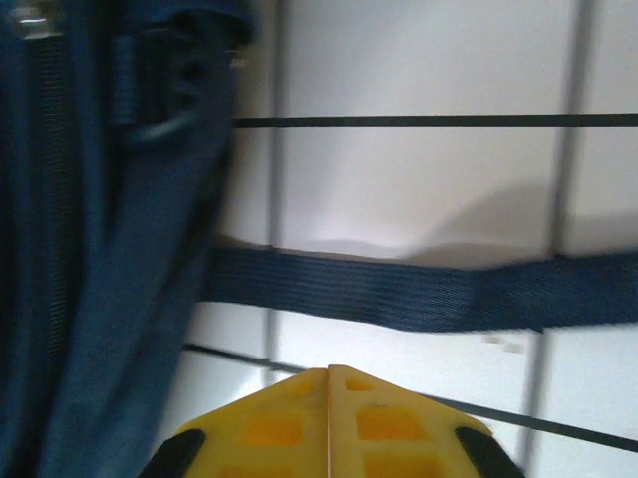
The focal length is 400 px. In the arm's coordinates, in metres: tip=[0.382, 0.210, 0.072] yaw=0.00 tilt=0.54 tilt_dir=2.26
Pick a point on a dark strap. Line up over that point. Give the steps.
Dark strap: at (419, 295)
Where the gripper would land: (380, 327)
Error right in the picture ≈ 0.014 m
Error up in the picture ≈ 0.013 m
Picture right, in the arm's axes = (cos(yaw), sin(yaw)) = (cos(0.00), sin(0.00)) = (1.000, 0.000)
Picture up, in the arm's axes = (-sin(yaw), cos(yaw)) = (0.000, 1.000)
Move = error right × picture right + error up × picture up = 0.014 × (1.000, 0.000) + 0.013 × (0.000, 1.000) = (0.014, 0.013) m
New position = tip + move = (0.382, 0.210) + (0.014, 0.013) = (0.396, 0.223) m
Length of the move = √(0.014² + 0.013²) = 0.019 m
Lined up already (within 0.02 m)? 0.019 < 0.02, so yes
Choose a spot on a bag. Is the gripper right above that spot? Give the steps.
Bag: at (90, 259)
Where the gripper would land: (380, 327)
Error right in the picture ≈ -0.085 m
Error up in the picture ≈ 0.029 m
Picture right, in the arm's axes = (cos(yaw), sin(yaw)) = (cos(0.00), sin(0.00)) = (1.000, 0.000)
Picture up, in the arm's axes = (-sin(yaw), cos(yaw)) = (0.000, 1.000)
Move = error right × picture right + error up × picture up = -0.085 × (1.000, 0.000) + 0.029 × (0.000, 1.000) = (-0.085, 0.029) m
New position = tip + move = (0.382, 0.210) + (-0.085, 0.029) = (0.297, 0.239) m
Length of the move = √((-0.085)² + 0.029²) = 0.090 m
Lined up (within 0.02 m)? 0.090 ≥ 0.02, so no
